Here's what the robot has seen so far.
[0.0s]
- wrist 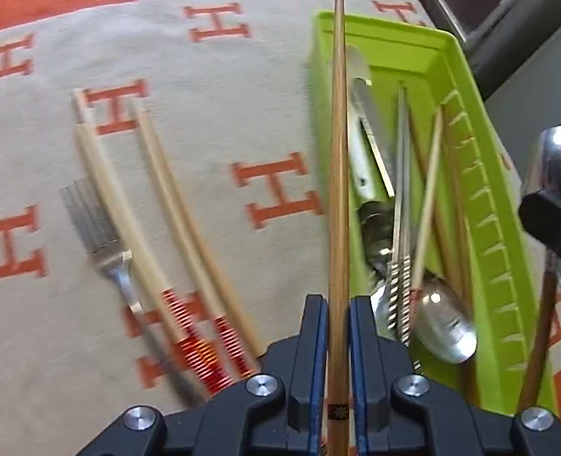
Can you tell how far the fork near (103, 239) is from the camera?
216 millimetres.
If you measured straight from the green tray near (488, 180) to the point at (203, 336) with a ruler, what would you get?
206 millimetres.
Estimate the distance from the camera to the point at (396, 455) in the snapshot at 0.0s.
67 millimetres.
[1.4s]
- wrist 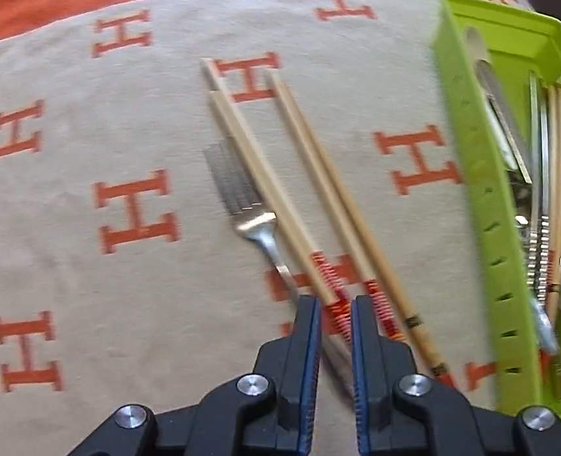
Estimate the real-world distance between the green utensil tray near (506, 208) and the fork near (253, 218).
135 millimetres.
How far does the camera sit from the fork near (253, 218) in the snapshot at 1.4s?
220 millimetres.
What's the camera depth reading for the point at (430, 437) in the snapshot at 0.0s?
64 millimetres.
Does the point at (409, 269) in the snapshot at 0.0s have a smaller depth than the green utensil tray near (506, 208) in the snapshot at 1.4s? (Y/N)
N.
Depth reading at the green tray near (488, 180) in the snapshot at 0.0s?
243 millimetres.
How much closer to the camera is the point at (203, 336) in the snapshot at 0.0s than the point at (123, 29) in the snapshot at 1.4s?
55 millimetres.
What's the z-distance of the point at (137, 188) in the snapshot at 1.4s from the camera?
225 millimetres.
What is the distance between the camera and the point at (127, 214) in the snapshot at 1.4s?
220 millimetres.
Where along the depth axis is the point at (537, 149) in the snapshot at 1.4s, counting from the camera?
229 millimetres.
